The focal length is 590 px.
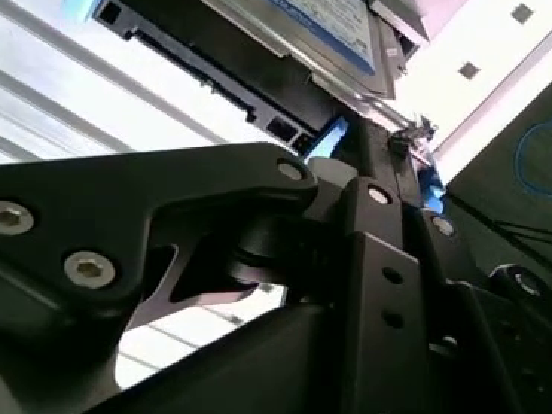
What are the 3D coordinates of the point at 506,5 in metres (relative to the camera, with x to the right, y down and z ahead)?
(0.118, -0.104, 0.289)

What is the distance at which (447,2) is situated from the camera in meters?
0.284

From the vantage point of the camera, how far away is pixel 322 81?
0.161m

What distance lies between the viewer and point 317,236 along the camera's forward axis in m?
0.110

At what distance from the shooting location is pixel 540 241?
1283 millimetres

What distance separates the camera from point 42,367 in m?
0.074

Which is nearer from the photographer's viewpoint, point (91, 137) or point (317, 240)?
point (317, 240)

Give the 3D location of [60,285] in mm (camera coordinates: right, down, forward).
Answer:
(-25, 9, 71)

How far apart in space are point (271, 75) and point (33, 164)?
3.39 inches

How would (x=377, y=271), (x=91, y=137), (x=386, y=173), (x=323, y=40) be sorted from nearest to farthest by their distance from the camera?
(x=377, y=271) → (x=386, y=173) → (x=323, y=40) → (x=91, y=137)

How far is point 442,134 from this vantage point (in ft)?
1.094

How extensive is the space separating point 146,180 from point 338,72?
3.66 inches

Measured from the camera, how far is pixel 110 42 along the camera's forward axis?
31.8 cm

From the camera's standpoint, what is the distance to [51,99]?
1.113 feet

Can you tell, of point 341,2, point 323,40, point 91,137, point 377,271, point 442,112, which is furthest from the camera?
point 91,137

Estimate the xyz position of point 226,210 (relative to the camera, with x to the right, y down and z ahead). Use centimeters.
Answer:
(-0.8, 0.1, 10.2)

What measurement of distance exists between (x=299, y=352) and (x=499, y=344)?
1.14 inches

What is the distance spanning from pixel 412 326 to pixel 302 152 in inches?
3.79

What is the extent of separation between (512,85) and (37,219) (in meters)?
0.294

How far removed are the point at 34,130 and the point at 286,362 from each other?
0.315 metres

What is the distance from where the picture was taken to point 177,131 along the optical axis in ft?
1.135

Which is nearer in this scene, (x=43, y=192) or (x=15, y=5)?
(x=43, y=192)

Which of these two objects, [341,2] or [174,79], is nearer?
[341,2]
